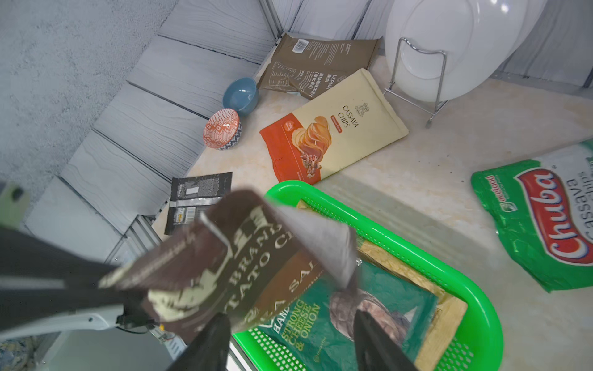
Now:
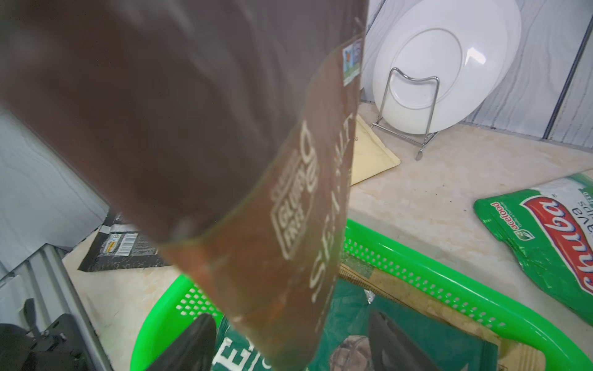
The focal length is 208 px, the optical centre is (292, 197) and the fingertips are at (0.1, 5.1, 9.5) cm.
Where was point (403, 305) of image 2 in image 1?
[382, 268]
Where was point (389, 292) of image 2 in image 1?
[374, 258]
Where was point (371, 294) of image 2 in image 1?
[359, 260]
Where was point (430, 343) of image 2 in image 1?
[395, 293]
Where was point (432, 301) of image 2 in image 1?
[402, 266]
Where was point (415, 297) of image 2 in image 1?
[391, 262]
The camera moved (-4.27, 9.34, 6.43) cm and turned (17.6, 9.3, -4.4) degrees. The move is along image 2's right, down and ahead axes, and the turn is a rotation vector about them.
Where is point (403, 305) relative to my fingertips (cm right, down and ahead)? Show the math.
In image 1: (382, 268)
Lens distortion: small
Corrected for the turn = (382, 268) rotated by (-17.6, -9.3, 4.4) degrees = (347, 350)
Shift in x = 347 - 403 = -56 px
Pixels from centre = 347 - 292 = 55 px
Depth = (focal length * move right - pixels from centre * move ahead) / shift = (208 * (-4.27) - 55 * 6.43) / (-56) = (-888.16 - 353.65) / (-56) = -1241.81 / (-56) = 22.2 cm
Right of the camera ~ 11.9 cm
Down from the camera ~ 10.7 cm
Offset = (right, down, depth) - fingertips = (11.9, 10.7, 22.2) - (0.1, 5.1, 9.5) = (11.8, 5.6, 12.7) cm
Would the fingertips close on that exact spot? no
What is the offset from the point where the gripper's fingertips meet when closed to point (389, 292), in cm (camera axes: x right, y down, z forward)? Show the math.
In image 1: (374, 258)
Lens distortion: small
Corrected for the turn = (374, 258) rotated by (-17.6, -9.3, 4.4) degrees = (338, 337)
Shift in x = 338 - 389 = -51 px
Pixels from centre = 338 - 292 = 46 px
Depth = (focal length * move right - pixels from centre * move ahead) / shift = (208 * (-4.27) - 46 * 6.43) / (-51) = (-888.16 - 295.78) / (-51) = -1183.94 / (-51) = 23.2 cm
Right of the camera ~ 10.8 cm
Down from the camera ~ 9.8 cm
Offset = (right, down, depth) - fingertips = (10.8, 9.8, 23.2) - (0.1, 5.1, 9.5) = (10.7, 4.7, 13.7) cm
Would the fingertips close on that exact spot? no
